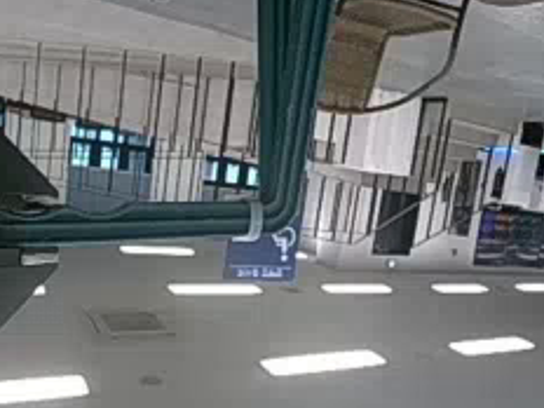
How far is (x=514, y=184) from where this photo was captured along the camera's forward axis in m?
6.24

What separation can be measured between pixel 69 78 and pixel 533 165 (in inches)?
205.19

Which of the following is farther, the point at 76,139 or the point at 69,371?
the point at 76,139

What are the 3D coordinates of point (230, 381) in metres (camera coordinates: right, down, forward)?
(-0.315, 1.363, 3.825)

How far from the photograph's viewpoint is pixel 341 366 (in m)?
4.26

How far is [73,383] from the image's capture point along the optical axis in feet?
11.49

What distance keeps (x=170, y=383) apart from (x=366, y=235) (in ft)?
14.21

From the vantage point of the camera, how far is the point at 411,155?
565.6cm

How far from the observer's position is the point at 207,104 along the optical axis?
511.8 cm

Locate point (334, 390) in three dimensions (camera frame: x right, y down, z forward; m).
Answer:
(0.483, 1.455, 3.881)

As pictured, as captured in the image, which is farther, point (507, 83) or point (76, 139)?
point (76, 139)

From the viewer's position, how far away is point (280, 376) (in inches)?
157.73

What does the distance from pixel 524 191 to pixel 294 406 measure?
424.6 cm

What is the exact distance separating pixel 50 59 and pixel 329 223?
4.13m

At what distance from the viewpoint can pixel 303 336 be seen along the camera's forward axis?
4870 mm

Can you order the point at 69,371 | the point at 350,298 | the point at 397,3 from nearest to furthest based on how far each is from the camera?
the point at 397,3 < the point at 69,371 < the point at 350,298

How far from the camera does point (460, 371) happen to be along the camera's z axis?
4.50m

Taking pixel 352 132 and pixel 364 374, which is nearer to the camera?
pixel 364 374

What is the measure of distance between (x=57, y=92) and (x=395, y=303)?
4.43 metres

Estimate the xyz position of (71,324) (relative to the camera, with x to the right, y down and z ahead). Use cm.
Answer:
(-179.9, 108.8, 447.3)

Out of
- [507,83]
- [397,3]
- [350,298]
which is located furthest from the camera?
[350,298]

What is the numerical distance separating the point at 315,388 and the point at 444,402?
1.02 metres

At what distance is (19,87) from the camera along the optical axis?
4.71m
